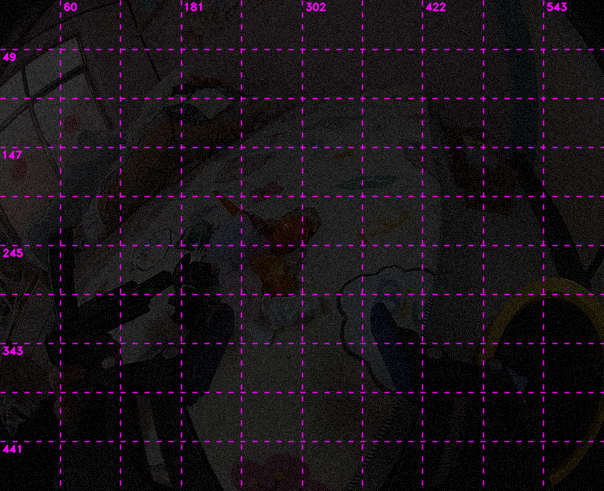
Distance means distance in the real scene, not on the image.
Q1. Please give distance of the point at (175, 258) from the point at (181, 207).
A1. 29.0 centimeters

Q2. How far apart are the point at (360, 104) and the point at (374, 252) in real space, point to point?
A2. 101.2 centimeters

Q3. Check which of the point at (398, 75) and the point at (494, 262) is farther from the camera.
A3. The point at (398, 75)

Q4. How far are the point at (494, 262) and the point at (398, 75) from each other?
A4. 123.4 centimeters

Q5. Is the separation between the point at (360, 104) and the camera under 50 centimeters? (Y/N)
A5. N

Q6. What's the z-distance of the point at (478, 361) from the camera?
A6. 15.6 centimeters

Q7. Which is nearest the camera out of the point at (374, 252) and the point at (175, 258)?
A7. The point at (374, 252)

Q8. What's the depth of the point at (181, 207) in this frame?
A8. 65.7 centimeters

